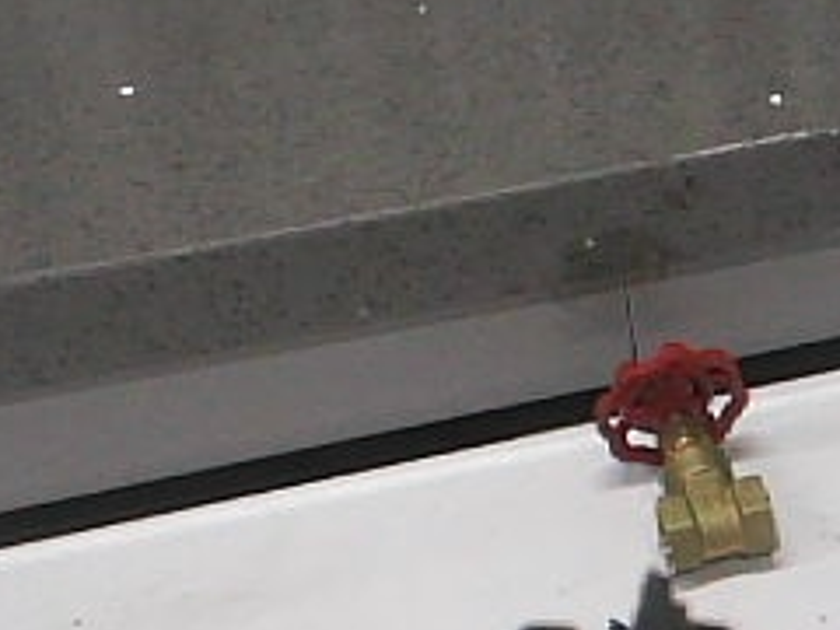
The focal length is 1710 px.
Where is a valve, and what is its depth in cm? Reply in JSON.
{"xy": [673, 400], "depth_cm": 55.8}
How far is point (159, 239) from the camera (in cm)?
55.9
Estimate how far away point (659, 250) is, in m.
0.58
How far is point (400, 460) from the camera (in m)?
0.60
